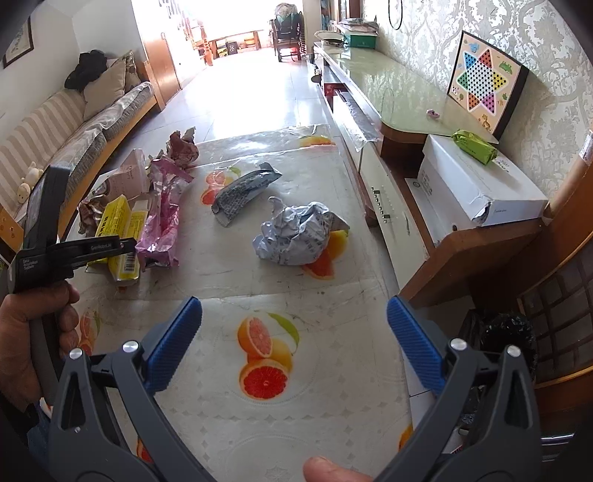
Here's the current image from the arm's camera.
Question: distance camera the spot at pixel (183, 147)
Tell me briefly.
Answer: About 31.2 centimetres from the camera.

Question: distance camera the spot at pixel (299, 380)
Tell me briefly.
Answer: About 15.7 centimetres from the camera.

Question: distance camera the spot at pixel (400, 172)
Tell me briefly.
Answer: About 54.7 centimetres from the camera.

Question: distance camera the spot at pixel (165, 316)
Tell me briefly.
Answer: About 19.5 centimetres from the camera.

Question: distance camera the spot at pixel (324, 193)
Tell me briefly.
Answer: About 27.1 centimetres from the camera.

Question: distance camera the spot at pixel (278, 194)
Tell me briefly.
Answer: About 27.8 centimetres from the camera.

